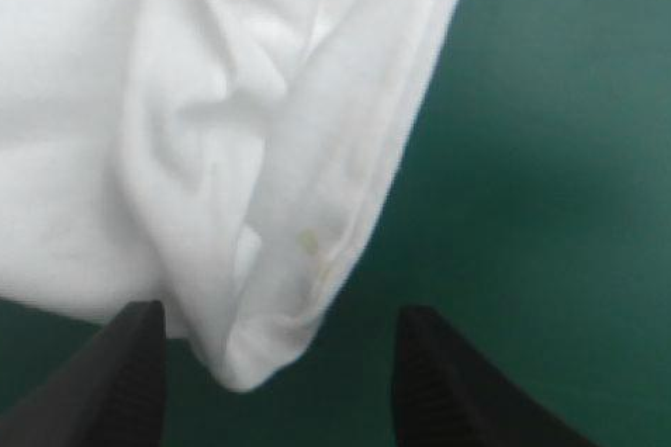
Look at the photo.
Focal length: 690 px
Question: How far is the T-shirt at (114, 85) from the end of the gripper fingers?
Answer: Around 6 centimeters

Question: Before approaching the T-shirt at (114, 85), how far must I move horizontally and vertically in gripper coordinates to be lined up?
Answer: Left 3 centimeters and up 4 centimeters

